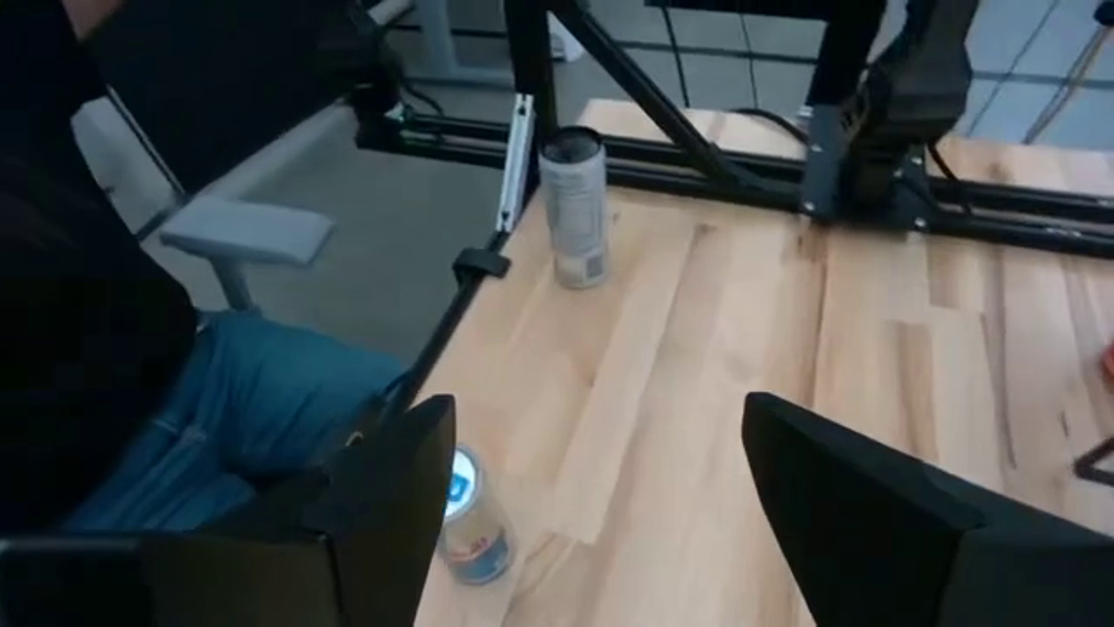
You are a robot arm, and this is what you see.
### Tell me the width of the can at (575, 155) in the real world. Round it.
5 cm

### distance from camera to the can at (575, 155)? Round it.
47 cm

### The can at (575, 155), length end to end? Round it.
16 cm

